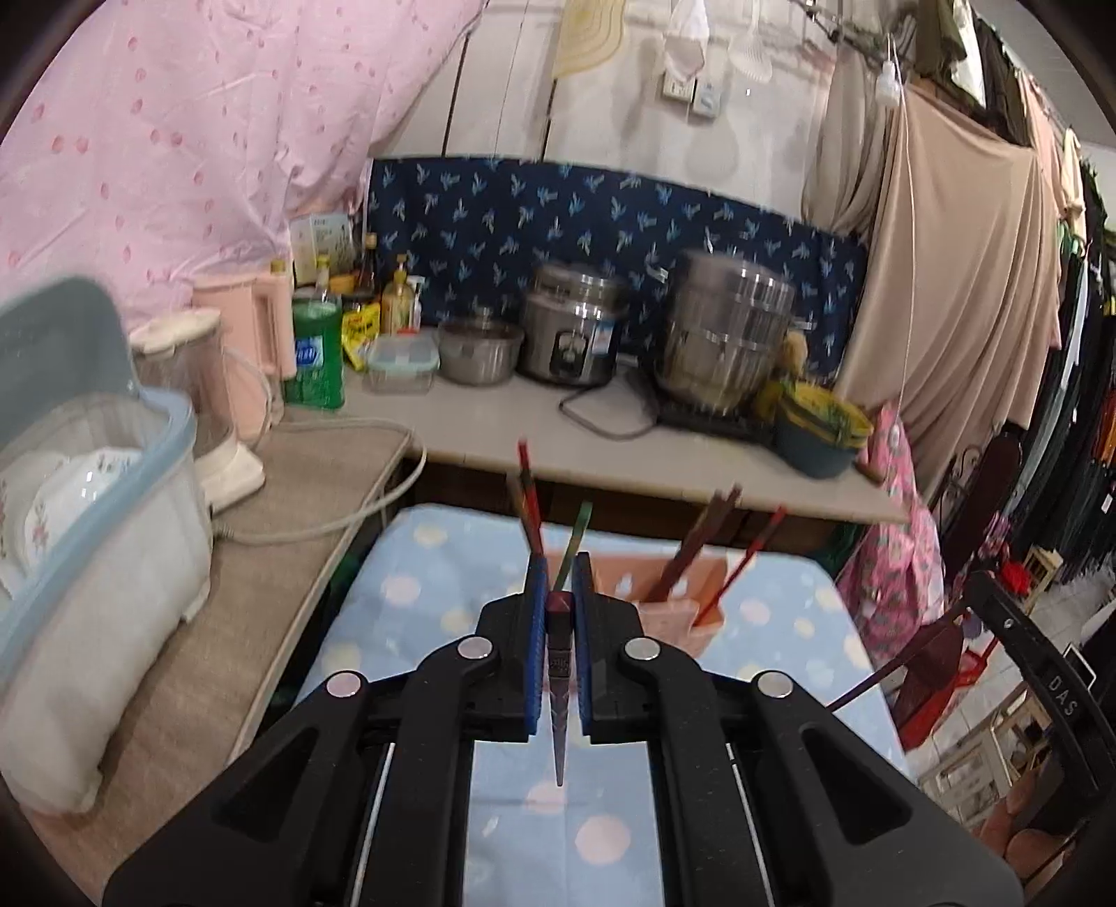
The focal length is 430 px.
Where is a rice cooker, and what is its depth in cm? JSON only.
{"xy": [572, 328], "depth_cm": 86.8}
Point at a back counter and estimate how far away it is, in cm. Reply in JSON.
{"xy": [628, 440], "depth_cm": 80.3}
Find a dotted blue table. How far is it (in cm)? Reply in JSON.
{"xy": [433, 587], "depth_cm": 47.5}
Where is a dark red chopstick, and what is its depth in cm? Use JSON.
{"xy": [559, 691], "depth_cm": 11.5}
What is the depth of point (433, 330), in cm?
116.7
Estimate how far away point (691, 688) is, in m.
0.061
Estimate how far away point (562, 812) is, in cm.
27.0
